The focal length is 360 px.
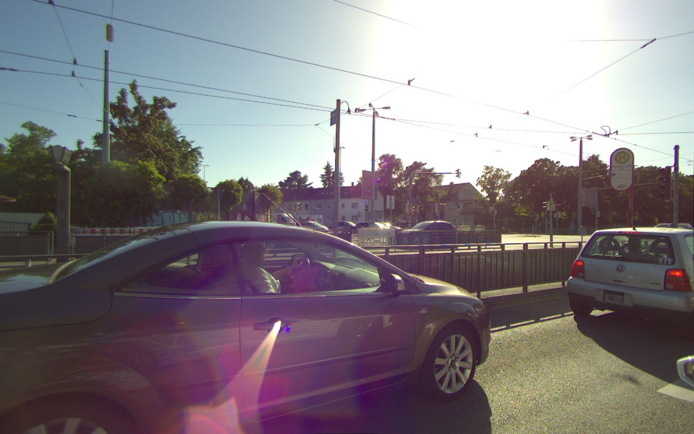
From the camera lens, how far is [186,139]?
4704 centimetres

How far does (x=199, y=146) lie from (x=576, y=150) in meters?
51.8

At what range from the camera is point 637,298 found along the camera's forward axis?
491cm

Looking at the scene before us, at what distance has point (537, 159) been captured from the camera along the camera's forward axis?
224 ft

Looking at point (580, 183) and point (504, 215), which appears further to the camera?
point (504, 215)

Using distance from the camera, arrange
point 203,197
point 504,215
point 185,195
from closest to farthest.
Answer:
point 185,195, point 203,197, point 504,215

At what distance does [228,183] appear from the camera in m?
24.3

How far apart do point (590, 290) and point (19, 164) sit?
49326 mm

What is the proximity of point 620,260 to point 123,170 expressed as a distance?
71.8 feet

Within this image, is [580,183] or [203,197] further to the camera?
[580,183]

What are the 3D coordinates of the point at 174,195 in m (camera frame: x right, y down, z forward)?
(-10.64, -1.40, 21.61)

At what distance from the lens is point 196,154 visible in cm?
5045

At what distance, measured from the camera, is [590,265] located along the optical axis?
5.55 meters

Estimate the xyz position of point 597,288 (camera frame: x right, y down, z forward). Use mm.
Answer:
(3742, 998, 5378)

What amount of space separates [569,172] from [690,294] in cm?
6738

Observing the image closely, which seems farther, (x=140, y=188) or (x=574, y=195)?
(x=574, y=195)

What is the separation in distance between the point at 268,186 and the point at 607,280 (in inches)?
1064

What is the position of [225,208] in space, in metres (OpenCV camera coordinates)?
(-8.59, -0.76, 24.61)

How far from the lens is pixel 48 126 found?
37465 mm

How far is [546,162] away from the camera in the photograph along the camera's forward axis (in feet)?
224

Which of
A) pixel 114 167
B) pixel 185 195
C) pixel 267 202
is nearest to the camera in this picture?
pixel 114 167

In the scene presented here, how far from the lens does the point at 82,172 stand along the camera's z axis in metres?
21.3

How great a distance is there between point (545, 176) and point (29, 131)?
75.1m
